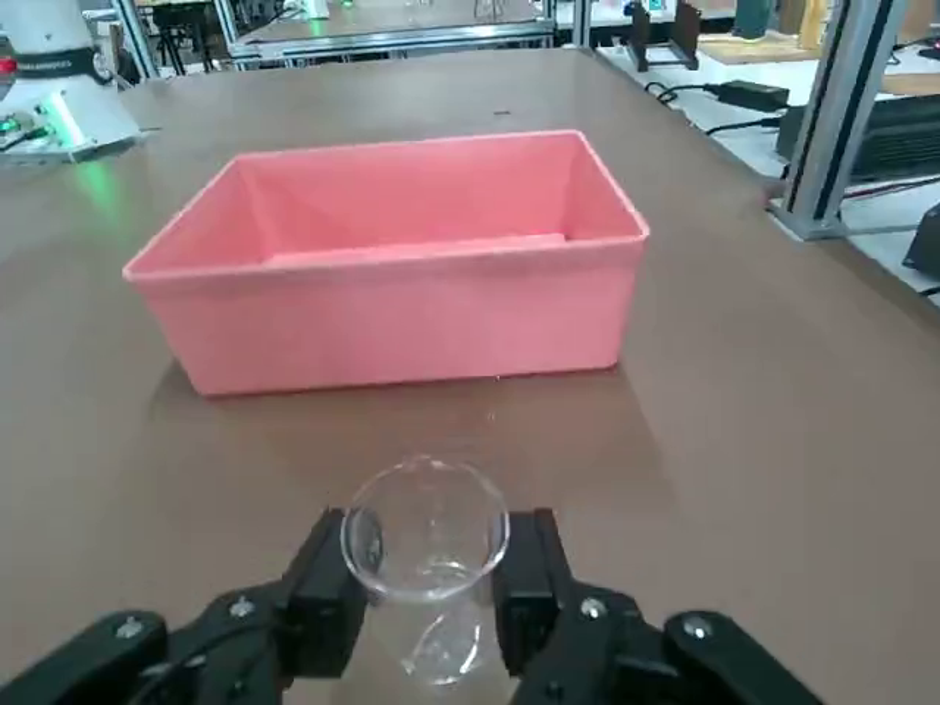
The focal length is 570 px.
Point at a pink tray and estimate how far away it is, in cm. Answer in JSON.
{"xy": [467, 256], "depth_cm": 33.1}
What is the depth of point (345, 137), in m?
0.94
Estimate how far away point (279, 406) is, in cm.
39.1
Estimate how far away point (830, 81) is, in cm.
50.4
